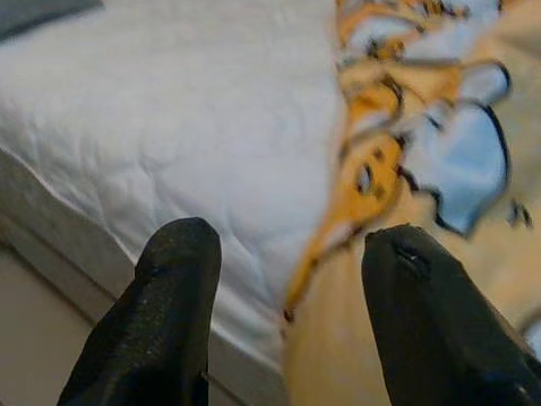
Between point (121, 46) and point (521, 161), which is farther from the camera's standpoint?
point (121, 46)

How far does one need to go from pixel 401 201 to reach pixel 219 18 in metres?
0.729

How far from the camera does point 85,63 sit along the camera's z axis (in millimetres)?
832

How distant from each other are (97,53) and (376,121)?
63.9cm

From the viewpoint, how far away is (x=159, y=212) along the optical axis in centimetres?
53.5

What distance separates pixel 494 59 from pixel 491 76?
2.2 centimetres

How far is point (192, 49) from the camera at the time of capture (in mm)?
810

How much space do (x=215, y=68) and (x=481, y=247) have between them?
518 mm

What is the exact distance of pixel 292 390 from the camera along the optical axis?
0.366 meters

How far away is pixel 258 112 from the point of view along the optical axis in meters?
0.584

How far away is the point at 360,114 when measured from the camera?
46.0cm

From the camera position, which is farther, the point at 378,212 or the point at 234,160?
the point at 234,160

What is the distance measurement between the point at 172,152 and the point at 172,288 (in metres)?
0.504

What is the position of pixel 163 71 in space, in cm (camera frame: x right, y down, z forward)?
(-17.3, -21.1, 74.7)

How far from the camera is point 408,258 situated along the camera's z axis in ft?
0.285

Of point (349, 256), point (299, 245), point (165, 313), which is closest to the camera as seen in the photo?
point (165, 313)

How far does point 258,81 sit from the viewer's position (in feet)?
2.156

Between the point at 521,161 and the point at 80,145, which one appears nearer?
the point at 521,161

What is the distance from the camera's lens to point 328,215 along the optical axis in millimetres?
395

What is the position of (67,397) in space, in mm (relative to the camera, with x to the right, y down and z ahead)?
(-27, 26, 61)

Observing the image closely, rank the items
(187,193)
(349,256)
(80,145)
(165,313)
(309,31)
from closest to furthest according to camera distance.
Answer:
1. (165,313)
2. (349,256)
3. (187,193)
4. (80,145)
5. (309,31)

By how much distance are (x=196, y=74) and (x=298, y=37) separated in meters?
0.188

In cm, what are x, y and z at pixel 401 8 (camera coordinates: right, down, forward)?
(18.7, -27.9, 67.5)
